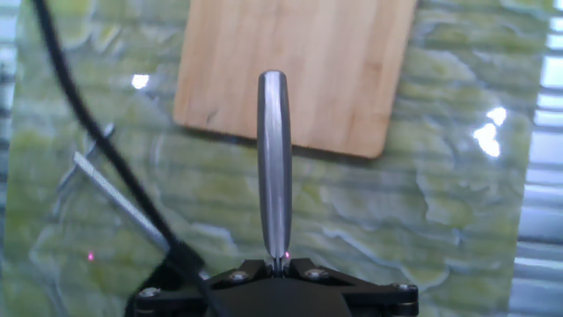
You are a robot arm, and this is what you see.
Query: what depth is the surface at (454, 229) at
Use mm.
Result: It's about 429 mm away.
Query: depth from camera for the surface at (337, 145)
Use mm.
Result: Around 426 mm.
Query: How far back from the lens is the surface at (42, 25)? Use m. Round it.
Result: 0.48 m, roughly.
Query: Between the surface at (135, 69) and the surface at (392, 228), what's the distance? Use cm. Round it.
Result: Somewhere around 35 cm.
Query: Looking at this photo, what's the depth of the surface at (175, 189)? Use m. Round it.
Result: 0.47 m, roughly.
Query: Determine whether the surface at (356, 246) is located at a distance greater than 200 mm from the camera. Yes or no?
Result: Yes
